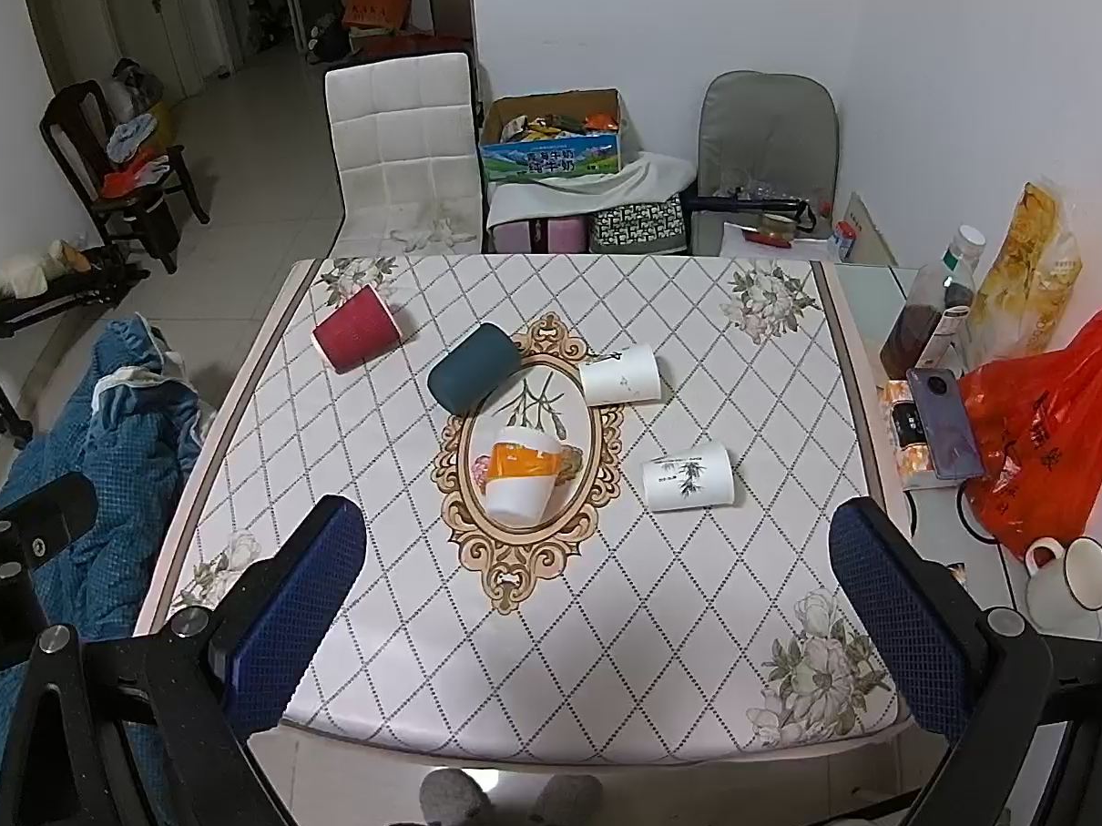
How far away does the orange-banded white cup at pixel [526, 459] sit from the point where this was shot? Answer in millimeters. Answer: Approximately 544 mm
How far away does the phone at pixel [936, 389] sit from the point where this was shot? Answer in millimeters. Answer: Approximately 603 mm
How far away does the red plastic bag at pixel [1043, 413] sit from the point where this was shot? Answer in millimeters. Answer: Approximately 468 mm
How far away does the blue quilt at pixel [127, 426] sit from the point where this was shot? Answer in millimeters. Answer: Approximately 817 mm
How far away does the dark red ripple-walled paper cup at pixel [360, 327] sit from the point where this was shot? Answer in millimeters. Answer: Approximately 676 mm
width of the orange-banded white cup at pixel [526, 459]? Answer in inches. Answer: Approximately 2.6 in
